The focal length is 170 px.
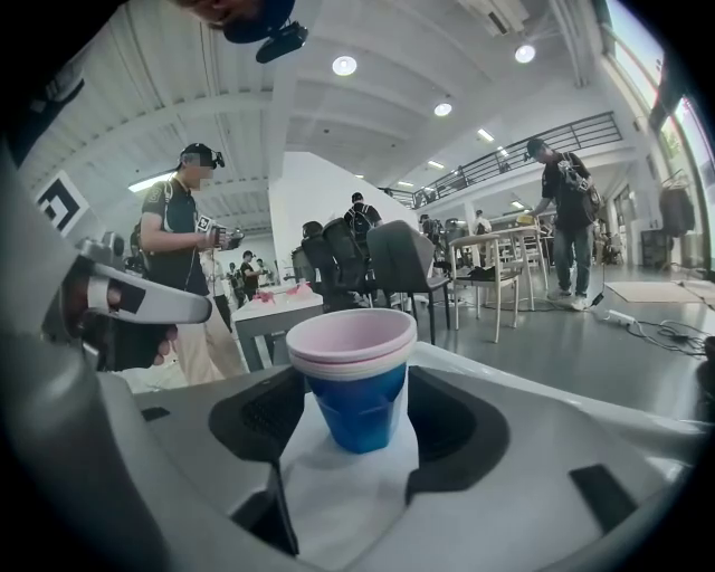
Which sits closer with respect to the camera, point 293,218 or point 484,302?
point 484,302

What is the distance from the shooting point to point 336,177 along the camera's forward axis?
3.685 m

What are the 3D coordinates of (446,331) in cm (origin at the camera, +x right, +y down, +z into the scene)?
(68.3, 38.3, 120.2)

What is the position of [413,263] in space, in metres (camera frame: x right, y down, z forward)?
(0.299, -0.104, 0.886)

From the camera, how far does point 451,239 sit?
248.0cm

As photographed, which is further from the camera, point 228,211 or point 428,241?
point 228,211

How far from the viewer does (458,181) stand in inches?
192.28

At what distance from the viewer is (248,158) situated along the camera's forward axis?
6.572ft

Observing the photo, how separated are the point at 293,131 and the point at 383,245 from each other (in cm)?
602.6

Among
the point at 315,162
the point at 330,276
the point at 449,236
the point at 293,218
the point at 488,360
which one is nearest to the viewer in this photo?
the point at 488,360

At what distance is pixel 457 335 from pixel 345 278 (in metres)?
1.007

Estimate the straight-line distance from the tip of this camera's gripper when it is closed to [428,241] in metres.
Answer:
0.885

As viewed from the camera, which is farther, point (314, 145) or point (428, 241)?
point (314, 145)

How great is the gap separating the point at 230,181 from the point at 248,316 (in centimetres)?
330.4

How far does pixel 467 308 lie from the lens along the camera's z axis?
1.576 metres

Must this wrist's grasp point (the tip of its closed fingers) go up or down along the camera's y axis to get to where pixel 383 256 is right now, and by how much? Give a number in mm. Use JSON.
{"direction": "up", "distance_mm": 213}

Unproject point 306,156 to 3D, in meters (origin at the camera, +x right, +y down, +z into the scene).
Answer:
(-1.236, -2.972, 3.357)

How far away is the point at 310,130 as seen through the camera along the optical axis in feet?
13.983

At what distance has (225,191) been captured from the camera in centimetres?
244.2

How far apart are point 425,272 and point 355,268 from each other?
1.998 feet

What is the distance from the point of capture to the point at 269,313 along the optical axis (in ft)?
2.151

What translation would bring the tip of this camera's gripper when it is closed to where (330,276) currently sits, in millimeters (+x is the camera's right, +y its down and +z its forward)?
(-296, -114, 1648)

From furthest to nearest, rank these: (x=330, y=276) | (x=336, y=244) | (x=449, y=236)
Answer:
(x=449, y=236), (x=330, y=276), (x=336, y=244)

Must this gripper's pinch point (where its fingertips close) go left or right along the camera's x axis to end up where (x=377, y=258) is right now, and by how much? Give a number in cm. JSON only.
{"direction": "right", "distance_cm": 12.4}

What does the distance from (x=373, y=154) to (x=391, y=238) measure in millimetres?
7347

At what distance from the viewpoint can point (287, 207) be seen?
299.6cm

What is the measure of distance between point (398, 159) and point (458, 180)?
266.0 cm
